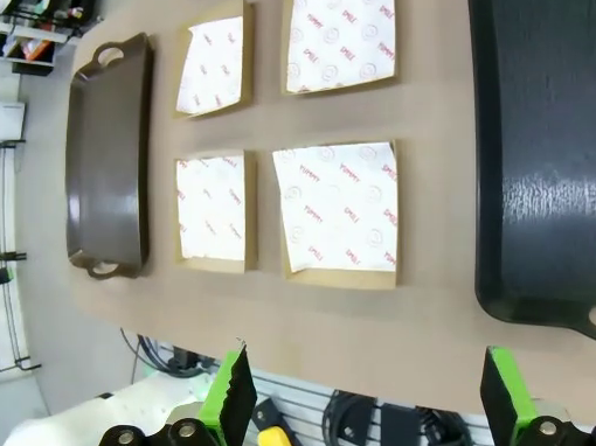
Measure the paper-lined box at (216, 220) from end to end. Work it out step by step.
Real size: about 14.9 cm
Edge pixels: (215, 152), (217, 271)
Size in pixels = sqrt((217 - 215)^2 + (271 - 152)^2) = 119 px
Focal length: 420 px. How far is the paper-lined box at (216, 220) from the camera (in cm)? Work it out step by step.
Depth = focal length * real size / size in pixels = 420 * 14.9 / 119 = 52.6 cm
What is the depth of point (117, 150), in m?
0.618
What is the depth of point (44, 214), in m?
2.400
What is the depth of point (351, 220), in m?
0.437
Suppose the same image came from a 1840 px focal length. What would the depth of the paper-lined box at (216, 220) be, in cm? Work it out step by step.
Depth = focal length * real size / size in pixels = 1840 * 14.9 / 119 = 230.4 cm
